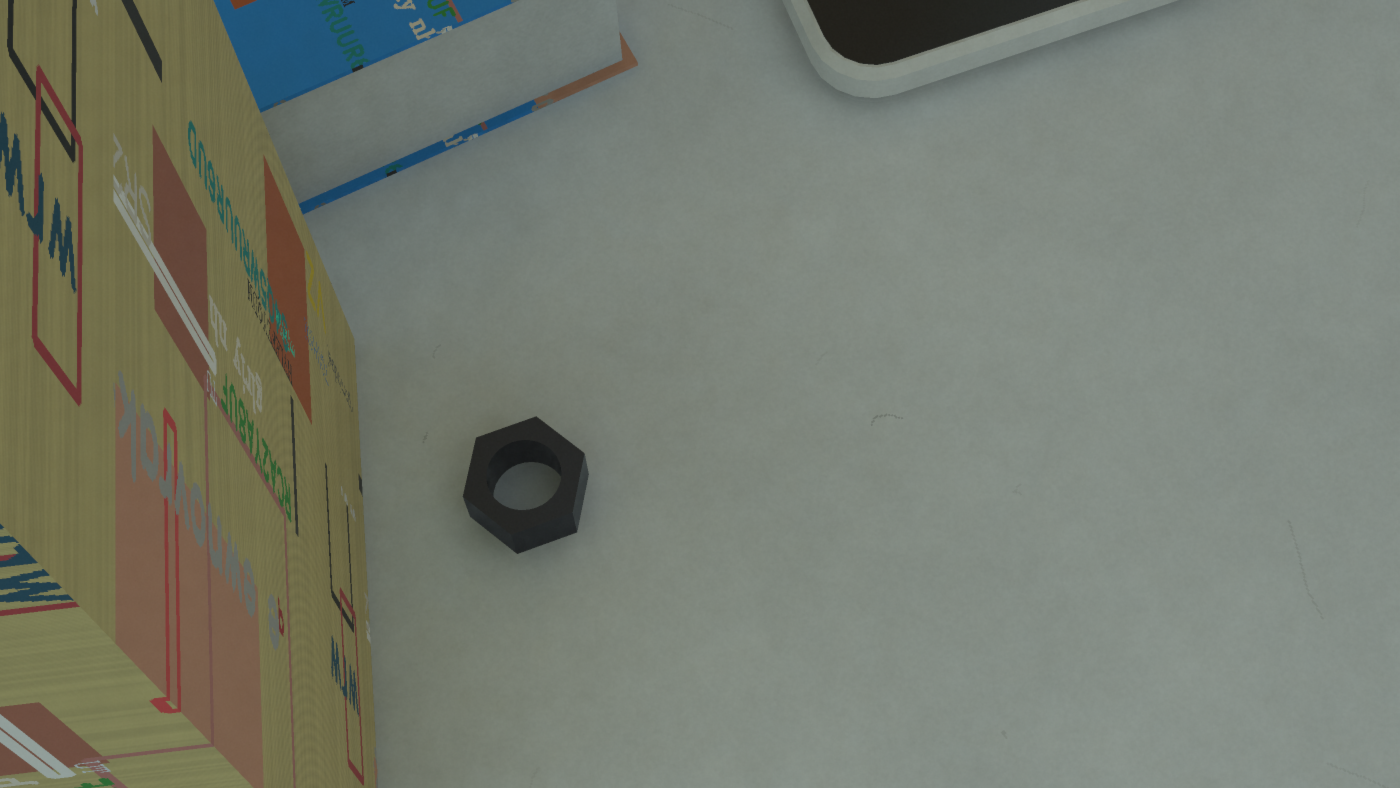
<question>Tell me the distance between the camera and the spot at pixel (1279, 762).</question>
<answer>28.8 centimeters</answer>
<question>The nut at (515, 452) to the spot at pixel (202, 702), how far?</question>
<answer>11.7 centimeters</answer>
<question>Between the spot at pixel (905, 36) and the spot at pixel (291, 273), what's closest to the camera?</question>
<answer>the spot at pixel (291, 273)</answer>
